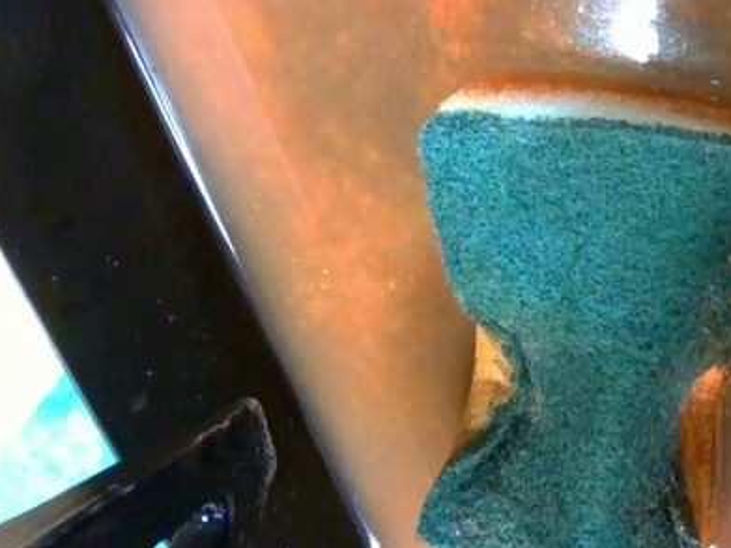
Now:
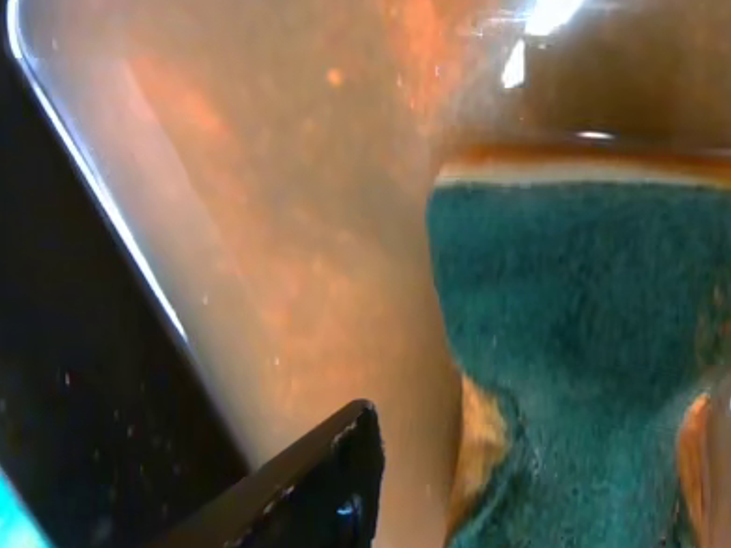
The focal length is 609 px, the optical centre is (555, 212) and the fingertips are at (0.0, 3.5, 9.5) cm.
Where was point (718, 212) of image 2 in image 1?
out of view
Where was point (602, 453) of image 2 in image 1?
[592, 413]
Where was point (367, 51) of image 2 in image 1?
out of view
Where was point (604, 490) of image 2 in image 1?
[591, 452]
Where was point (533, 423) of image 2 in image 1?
[536, 370]
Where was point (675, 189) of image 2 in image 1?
[694, 138]
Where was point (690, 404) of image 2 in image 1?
[699, 376]
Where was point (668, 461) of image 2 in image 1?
[668, 430]
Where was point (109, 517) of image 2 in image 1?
[145, 394]
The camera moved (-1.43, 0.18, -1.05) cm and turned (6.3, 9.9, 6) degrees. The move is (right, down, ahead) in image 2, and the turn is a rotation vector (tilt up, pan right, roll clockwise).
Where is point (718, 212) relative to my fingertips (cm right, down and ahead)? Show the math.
In image 1: out of view, so can't triangulate
Depth by eye: about 8.7 cm
Right of the camera = (x - centre x) * depth / focal length = (718 - 555) * 8.7 / 609 = 2.3 cm
Down from the camera = (y - centre y) * depth / focal length = (212 - 212) * 8.7 / 609 = 0.0 cm
Offset = (right, down, depth) - fingertips = (2.3, 0.0, 8.7) - (0.0, 3.5, 9.5) = (2.3, -3.5, -0.8) cm
Between the fingers? no
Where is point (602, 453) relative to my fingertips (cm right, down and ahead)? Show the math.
In image 1: (592, 413)
Lens distortion: small
Corrected for the turn = (592, 413) rotated by (-6.3, -9.9, -6) degrees = (511, 491)
Disparity in x = 511 - 602 = -91 px
Pixels from centre = 511 - 555 = -44 px
Depth = (focal length * move right - pixels from centre * move ahead) / disparity = (609 * (-1.43) - (-44) * (-1.05)) / (-91) = (-870.87 - 46.2) / (-91) = -917.07 / (-91) = 10.1 cm
Right of the camera = (x - centre x) * depth / focal length = (602 - 555) * 10.1 / 609 = 0.8 cm
Down from the camera = (y - centre y) * depth / focal length = (453 - 212) * 10.1 / 609 = 4.0 cm
Offset = (right, down, depth) - fingertips = (0.8, 4.0, 10.1) - (0.0, 3.5, 9.5) = (0.8, 0.5, 0.6) cm
Between the fingers? yes
